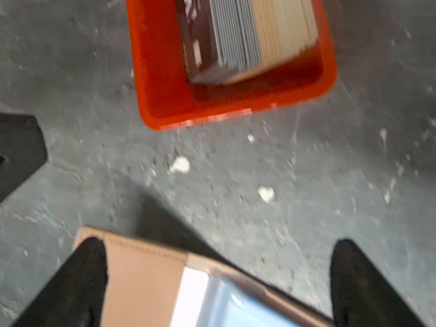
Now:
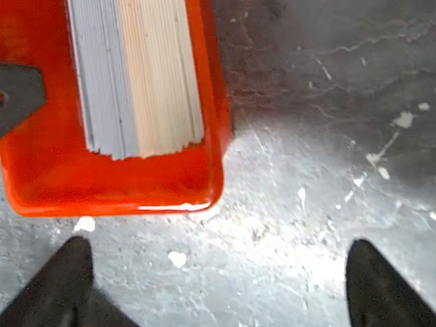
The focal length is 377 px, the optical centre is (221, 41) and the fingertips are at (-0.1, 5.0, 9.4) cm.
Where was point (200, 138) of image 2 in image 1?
[315, 41]
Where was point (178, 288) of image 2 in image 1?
[265, 220]
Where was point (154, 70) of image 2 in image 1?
out of view
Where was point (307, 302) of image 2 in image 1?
[386, 229]
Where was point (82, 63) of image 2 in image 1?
out of view
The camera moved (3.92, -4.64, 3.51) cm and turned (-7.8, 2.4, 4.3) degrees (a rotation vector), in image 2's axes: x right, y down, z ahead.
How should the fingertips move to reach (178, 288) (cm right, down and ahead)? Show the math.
In image 1: (265, 220)
Lens distortion: small
Corrected for the turn = (265, 220) rotated by (7.8, -2.4, -4.3) degrees = (258, 157)
Disparity in y = 157 − 288 = -131 px
Pixels from centre = 157 − 41 = 116 px
Depth = (focal length × move down − pixels from centre × move ahead) / disparity = (377 × (-4.64) − 116 × 3.51) / (-131) = (-1749.28 − 407.16) / (-131) = -2156.44 / (-131) = 16.5 cm
Right of the camera ≈ -1.8 cm
Down from the camera ≈ 10.1 cm
Offset = (right, down, depth) − fingertips = (-1.8, 10.1, 16.5) − (-0.1, 5.0, 9.4) = (-1.7, 5.1, 7.1) cm
Between the fingers? no
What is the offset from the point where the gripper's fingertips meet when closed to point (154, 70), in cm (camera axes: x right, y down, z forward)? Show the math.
In image 1: out of view, so can't triangulate
Depth ≈ 12.6 cm
Right of the camera = (x − centre x) × depth / focal length = (154 − 221) × 12.6 / 377 = -2.2 cm
Down from the camera = (y − centre y) × depth / focal length = (70 − 41) × 12.6 / 377 = 1.0 cm
Offset = (right, down, depth) − fingertips = (-2.2, 1.0, 12.6) − (-0.1, 5.0, 9.4) = (-2.1, -4.0, 3.2) cm
Between the fingers? no
